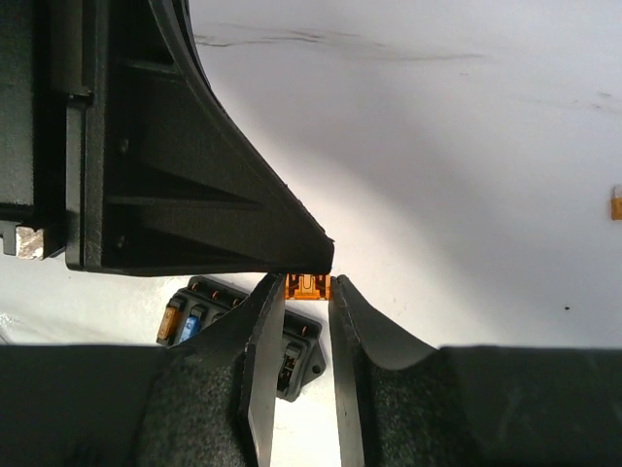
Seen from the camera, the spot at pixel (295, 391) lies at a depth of 0.230 m.
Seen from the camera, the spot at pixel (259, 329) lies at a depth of 0.089 m.
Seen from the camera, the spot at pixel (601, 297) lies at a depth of 0.215 m.
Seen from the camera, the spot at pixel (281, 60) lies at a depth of 0.260 m.
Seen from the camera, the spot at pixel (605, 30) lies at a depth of 0.218 m.
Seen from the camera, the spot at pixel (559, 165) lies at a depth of 0.222 m.
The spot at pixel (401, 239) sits 0.240 m from the camera.
